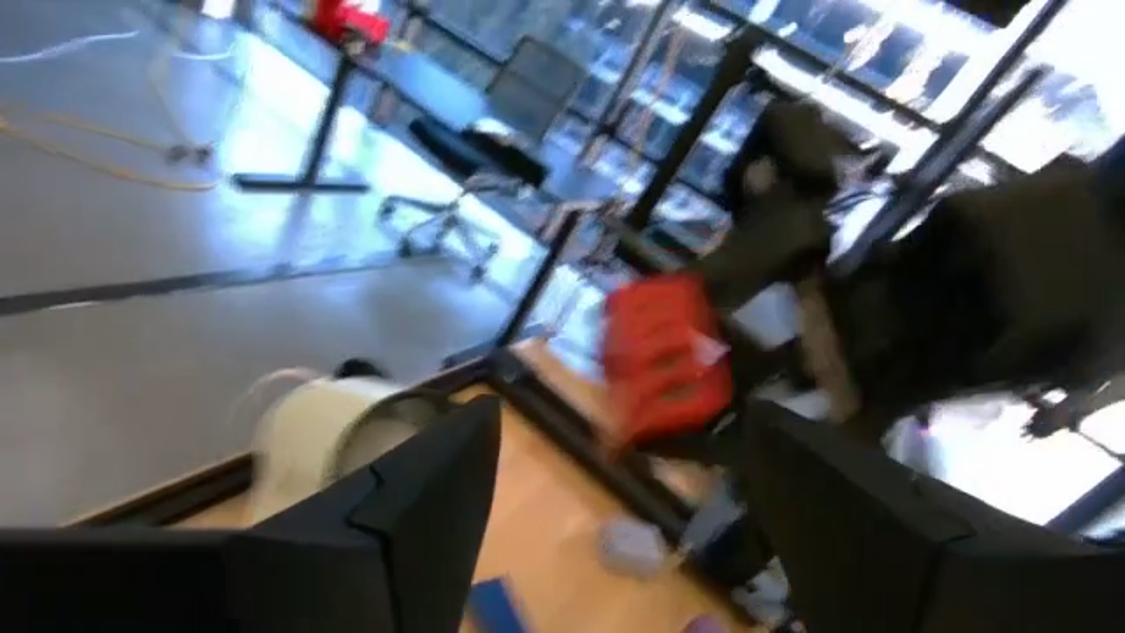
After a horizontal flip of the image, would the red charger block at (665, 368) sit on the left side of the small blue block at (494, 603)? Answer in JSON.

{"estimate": "yes"}

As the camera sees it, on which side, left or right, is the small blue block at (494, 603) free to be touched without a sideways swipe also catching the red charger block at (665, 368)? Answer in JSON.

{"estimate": "left"}

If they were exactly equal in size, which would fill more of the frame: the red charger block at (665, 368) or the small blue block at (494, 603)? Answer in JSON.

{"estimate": "the red charger block"}

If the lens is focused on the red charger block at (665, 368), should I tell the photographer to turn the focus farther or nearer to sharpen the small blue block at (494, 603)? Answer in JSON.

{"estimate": "farther"}

